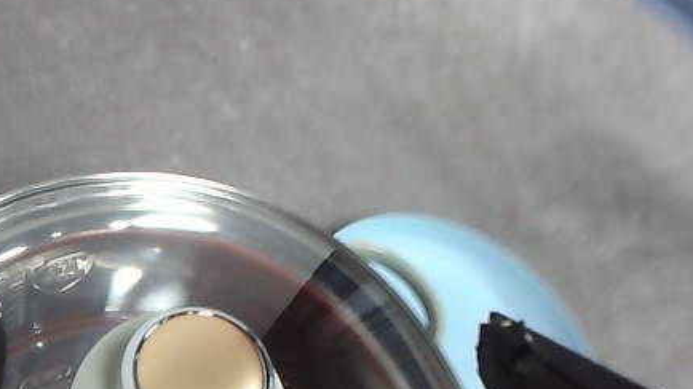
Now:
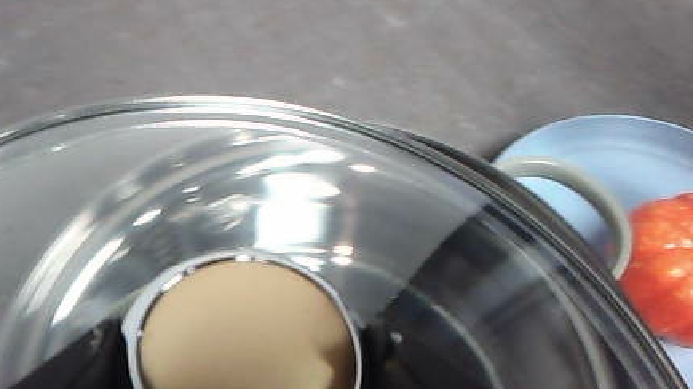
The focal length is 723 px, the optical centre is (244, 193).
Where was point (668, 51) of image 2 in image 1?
[455, 169]
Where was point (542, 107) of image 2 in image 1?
[355, 205]
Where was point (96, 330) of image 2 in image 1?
moved
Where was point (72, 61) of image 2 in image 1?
out of view
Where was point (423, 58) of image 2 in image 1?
[254, 148]
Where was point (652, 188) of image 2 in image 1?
[444, 285]
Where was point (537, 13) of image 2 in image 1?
[352, 122]
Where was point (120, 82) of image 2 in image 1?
out of view
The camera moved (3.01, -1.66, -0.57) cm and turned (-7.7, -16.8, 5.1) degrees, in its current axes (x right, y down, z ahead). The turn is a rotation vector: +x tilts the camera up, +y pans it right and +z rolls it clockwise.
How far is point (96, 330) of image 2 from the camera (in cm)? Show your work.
Same point in image 1: it moved, so can't triangulate
Estimated depth ≈ 12.3 cm
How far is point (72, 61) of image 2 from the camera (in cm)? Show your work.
Same point in image 1: out of view, so can't triangulate
Estimated depth ≈ 53.1 cm
